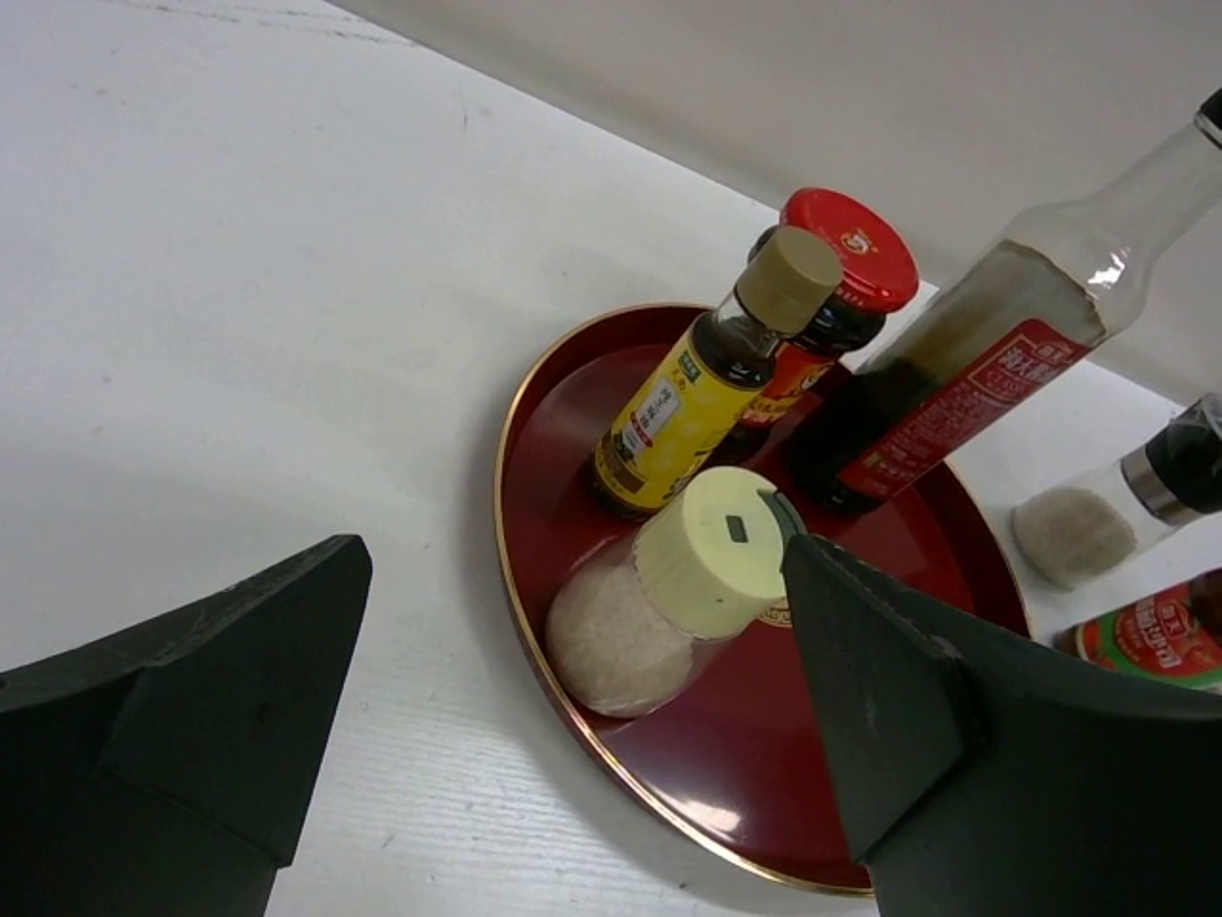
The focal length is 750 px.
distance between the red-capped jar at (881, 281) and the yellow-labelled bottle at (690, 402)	0.092 m
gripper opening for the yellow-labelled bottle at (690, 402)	0.034 m
